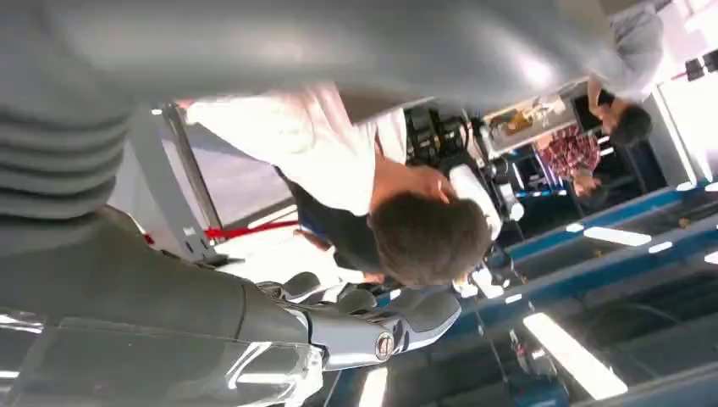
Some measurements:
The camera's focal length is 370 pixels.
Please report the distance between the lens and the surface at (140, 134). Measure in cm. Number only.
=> 145.0
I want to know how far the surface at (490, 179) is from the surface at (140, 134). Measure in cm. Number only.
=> 176.4
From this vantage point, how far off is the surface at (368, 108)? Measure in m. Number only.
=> 0.321
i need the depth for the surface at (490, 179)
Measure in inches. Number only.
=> 83.2
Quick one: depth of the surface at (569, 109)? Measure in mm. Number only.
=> 2502
